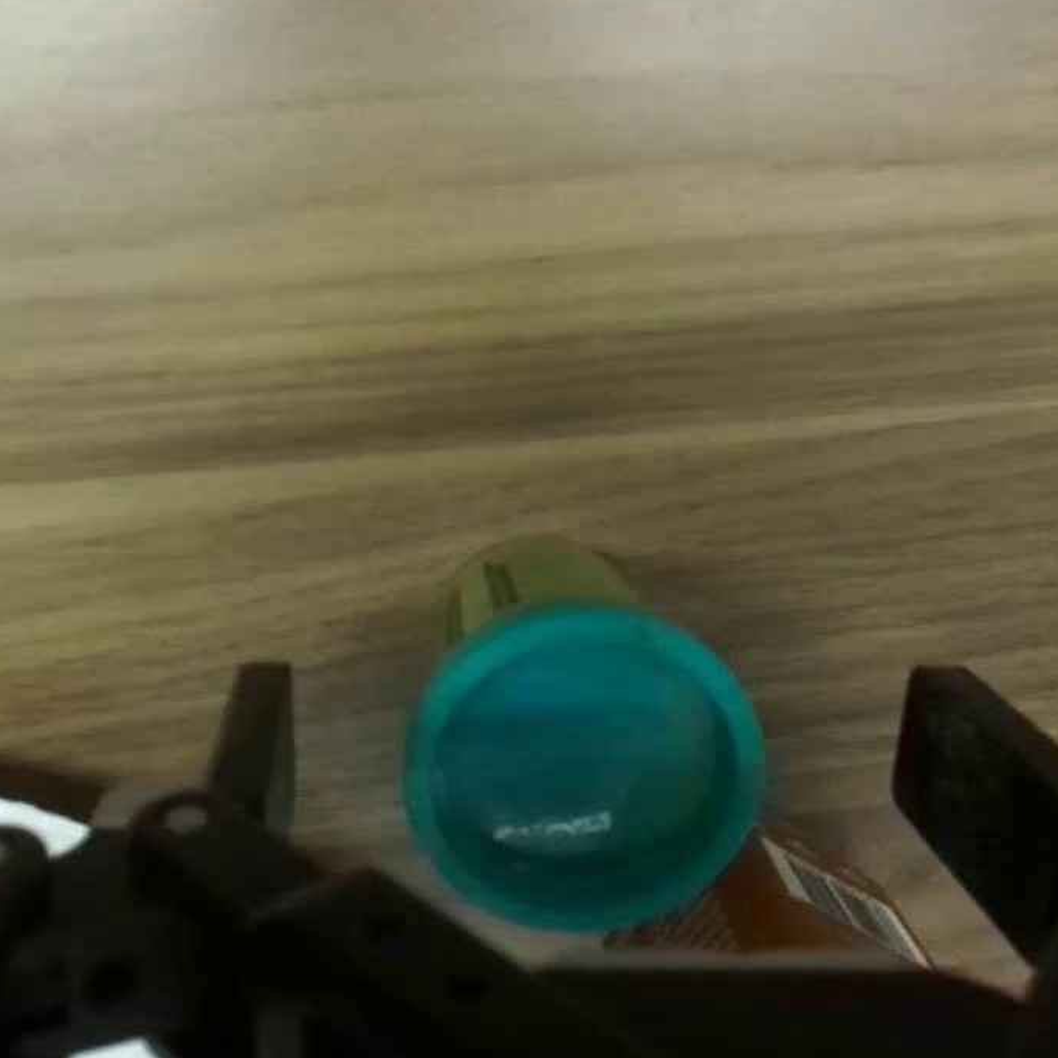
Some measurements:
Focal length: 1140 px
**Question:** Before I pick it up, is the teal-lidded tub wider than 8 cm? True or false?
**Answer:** False

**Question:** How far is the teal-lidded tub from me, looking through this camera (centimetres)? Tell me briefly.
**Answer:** Depth: 16.5 cm.

